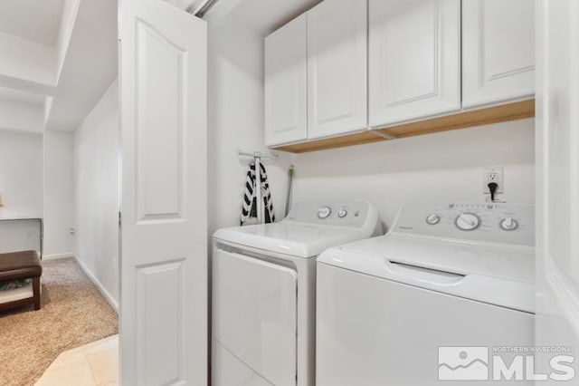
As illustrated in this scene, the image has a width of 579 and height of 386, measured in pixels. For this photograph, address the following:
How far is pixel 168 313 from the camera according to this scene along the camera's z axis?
1.39 metres

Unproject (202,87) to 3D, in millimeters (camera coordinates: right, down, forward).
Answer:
(-481, -581, 1493)

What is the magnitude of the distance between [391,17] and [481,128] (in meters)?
0.67

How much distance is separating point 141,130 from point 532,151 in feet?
5.75

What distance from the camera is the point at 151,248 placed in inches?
52.1

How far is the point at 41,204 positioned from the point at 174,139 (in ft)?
17.0

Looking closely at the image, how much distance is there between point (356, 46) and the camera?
4.56 feet

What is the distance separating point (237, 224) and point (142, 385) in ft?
3.13

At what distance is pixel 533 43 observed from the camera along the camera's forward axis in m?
0.93

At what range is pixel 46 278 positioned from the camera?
3639mm

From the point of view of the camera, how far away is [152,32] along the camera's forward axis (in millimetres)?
1332

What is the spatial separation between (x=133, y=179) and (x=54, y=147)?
4.81 m

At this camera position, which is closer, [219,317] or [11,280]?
[219,317]

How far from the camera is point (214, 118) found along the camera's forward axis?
1.72 meters

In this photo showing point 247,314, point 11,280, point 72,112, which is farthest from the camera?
point 72,112

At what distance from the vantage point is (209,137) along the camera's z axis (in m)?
1.70

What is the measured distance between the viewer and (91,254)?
143 inches

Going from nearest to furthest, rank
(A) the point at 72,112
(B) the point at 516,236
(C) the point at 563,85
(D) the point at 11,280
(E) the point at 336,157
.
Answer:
(C) the point at 563,85 → (B) the point at 516,236 → (E) the point at 336,157 → (D) the point at 11,280 → (A) the point at 72,112

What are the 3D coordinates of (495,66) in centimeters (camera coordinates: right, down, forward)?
(76, -47, 101)

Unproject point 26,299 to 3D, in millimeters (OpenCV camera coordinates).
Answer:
(-2557, 1034, 2637)

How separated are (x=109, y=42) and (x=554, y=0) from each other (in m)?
2.55

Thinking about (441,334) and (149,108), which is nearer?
(441,334)
